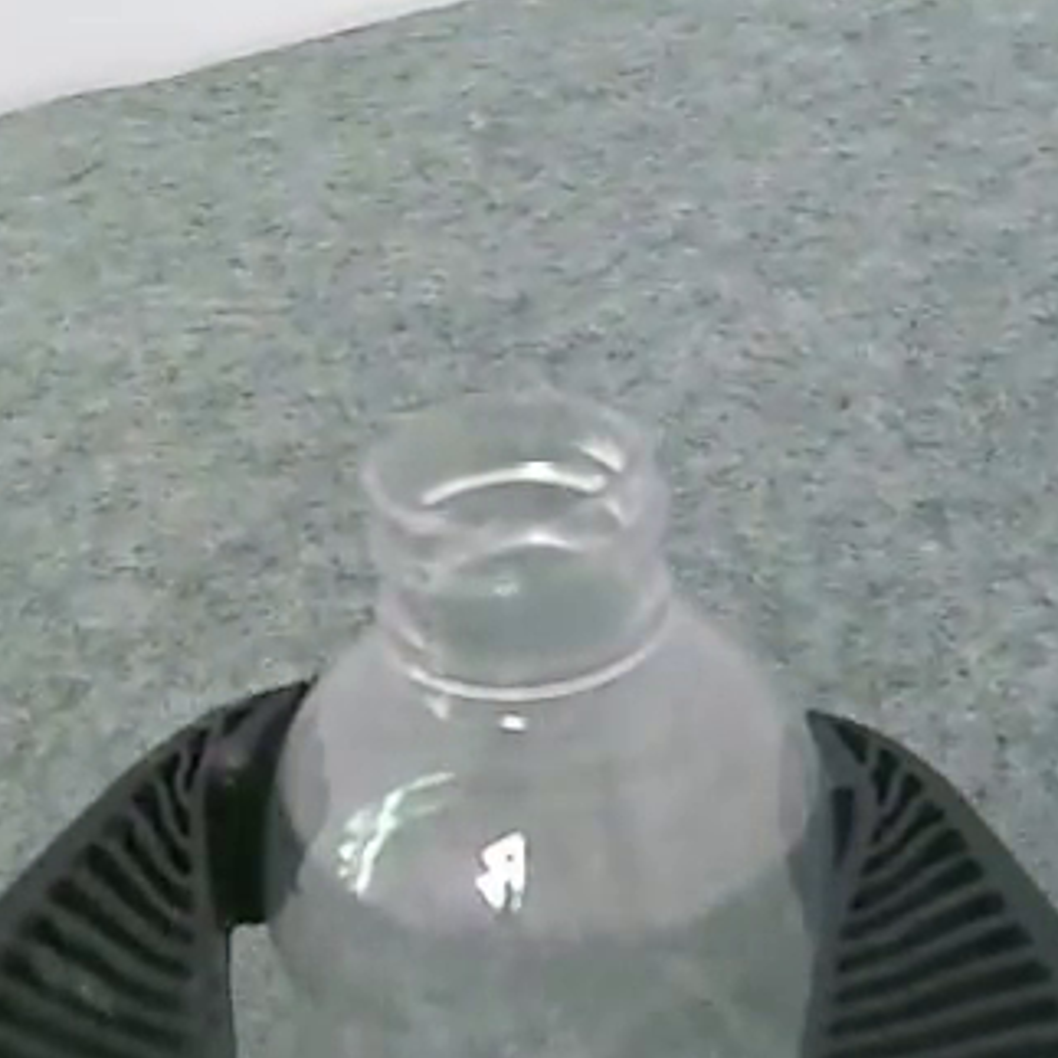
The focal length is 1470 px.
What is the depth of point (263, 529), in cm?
30.6
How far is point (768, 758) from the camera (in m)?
0.12
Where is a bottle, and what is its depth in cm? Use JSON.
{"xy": [545, 859], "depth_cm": 11.2}
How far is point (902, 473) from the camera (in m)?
0.30
